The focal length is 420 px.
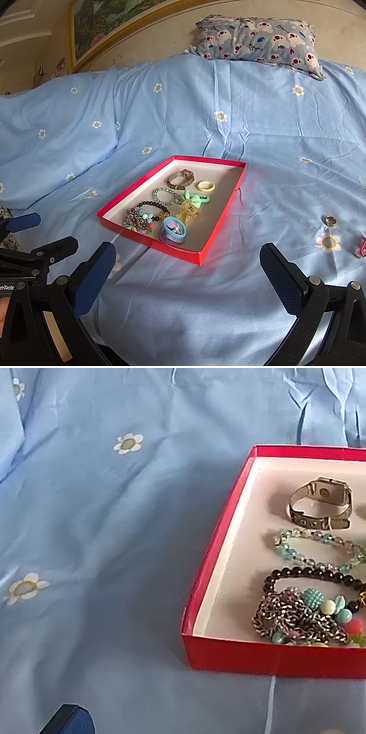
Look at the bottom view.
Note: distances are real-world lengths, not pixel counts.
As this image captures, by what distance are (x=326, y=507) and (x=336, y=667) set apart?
0.197 metres

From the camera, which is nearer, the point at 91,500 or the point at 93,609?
the point at 93,609

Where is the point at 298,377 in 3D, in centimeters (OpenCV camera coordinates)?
(15.7, -25.8, 55.6)

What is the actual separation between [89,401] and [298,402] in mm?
347

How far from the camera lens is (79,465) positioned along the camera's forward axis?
610 mm

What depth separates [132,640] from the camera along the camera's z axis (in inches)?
11.17

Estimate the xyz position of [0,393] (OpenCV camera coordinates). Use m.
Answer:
(-0.350, -0.292, 0.683)

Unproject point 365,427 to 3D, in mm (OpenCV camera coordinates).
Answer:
(249, -181, 530)

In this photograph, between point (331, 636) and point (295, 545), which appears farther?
point (295, 545)

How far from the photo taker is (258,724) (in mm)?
205

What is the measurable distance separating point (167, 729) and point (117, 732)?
3.2 cm

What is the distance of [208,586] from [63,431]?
52.5 cm

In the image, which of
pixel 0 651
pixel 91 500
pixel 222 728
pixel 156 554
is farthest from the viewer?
pixel 91 500

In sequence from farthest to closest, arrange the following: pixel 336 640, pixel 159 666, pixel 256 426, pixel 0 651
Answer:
1. pixel 256 426
2. pixel 0 651
3. pixel 159 666
4. pixel 336 640

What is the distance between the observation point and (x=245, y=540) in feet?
1.117

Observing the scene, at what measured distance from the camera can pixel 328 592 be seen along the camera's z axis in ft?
0.893

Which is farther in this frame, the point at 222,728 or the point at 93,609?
the point at 93,609

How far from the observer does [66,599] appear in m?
0.360

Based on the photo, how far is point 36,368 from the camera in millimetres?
697

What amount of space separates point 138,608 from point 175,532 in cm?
10.7

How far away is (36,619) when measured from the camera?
0.345 m

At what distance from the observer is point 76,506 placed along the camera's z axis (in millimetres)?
506

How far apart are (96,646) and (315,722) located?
16.5 centimetres
